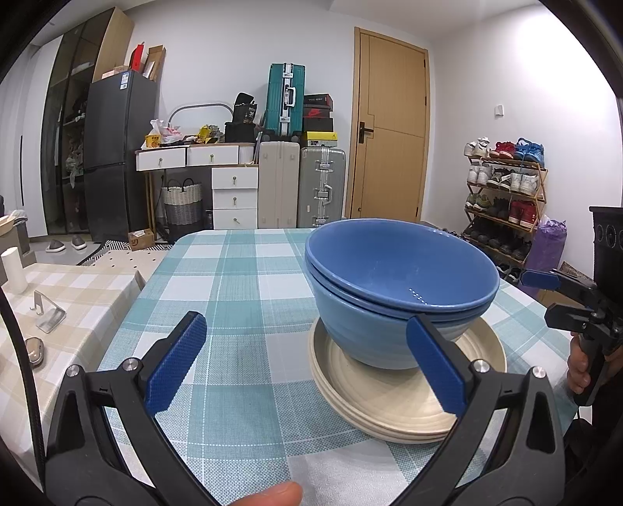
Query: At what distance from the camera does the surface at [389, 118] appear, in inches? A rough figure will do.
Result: Close to 100 inches.
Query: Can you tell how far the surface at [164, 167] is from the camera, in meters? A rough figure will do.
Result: It's 1.70 meters away.
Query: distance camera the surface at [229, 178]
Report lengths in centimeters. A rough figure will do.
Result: The camera is 184 centimeters from the surface at [229, 178].
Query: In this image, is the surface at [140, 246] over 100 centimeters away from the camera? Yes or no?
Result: yes
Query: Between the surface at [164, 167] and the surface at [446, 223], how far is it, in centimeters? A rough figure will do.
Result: approx 318 centimeters
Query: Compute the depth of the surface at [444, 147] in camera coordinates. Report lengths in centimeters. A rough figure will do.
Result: Depth: 257 centimeters.
